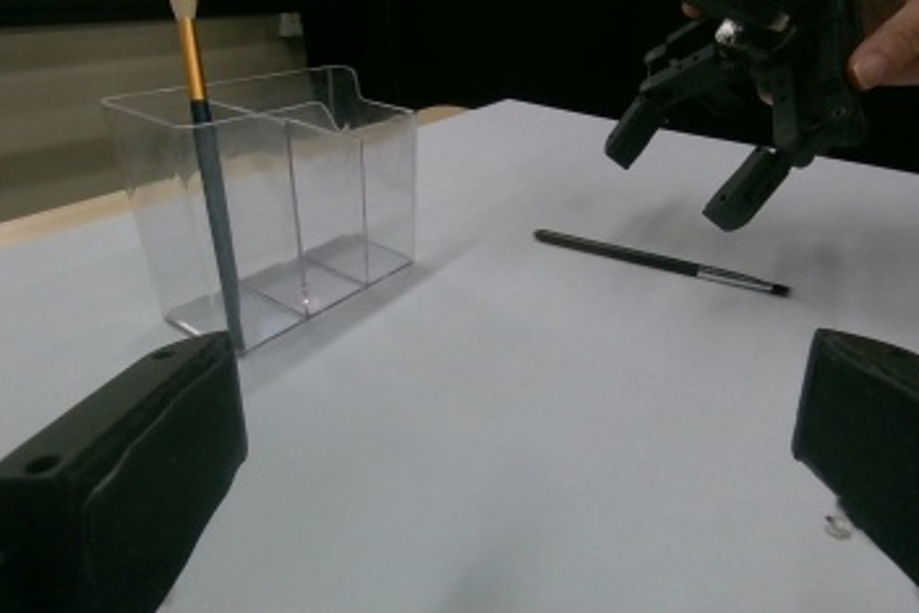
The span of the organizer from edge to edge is 13.0 centimetres.
